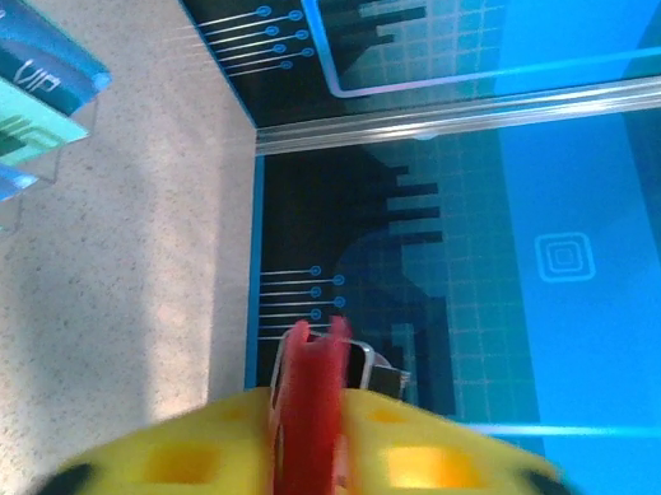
Of point 74,295 and point 559,144, the one with the larger depth is point 559,144.
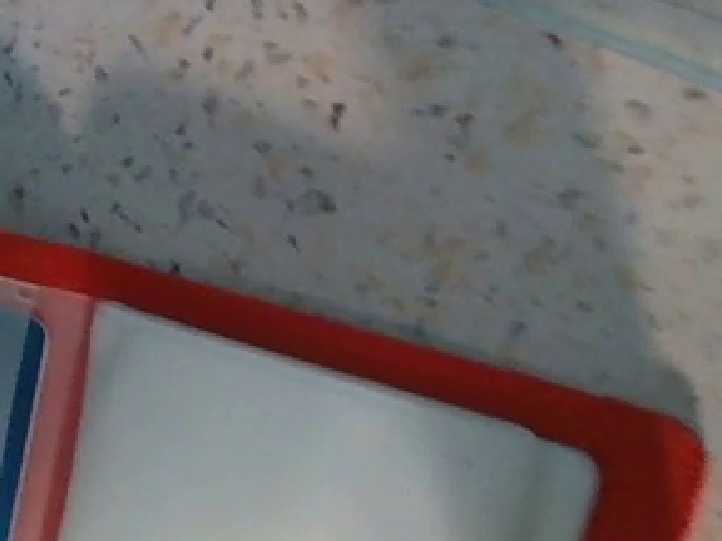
Of point 124,344 and point 565,93, the one with the larger depth is point 124,344.
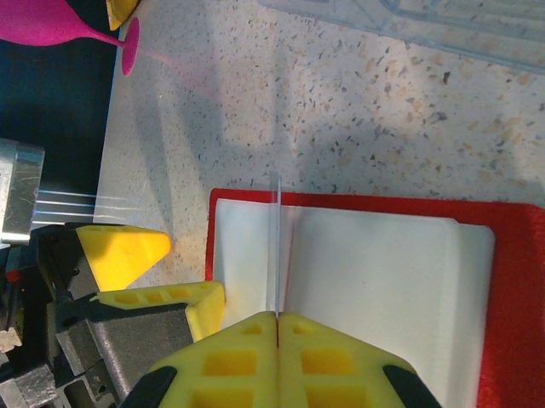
Of point 394,155 and point 326,87, the one with the larger depth is point 326,87.
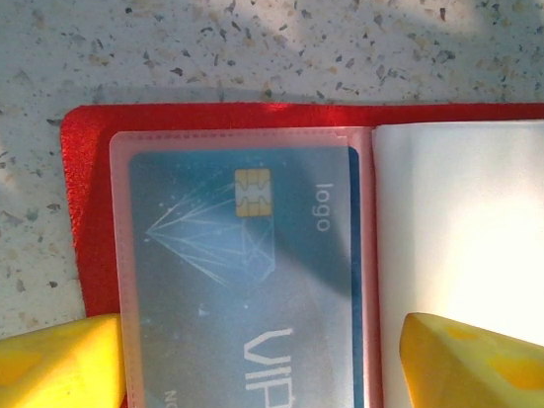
Of point 518,68 and point 101,86, the one with the larger depth is point 518,68.
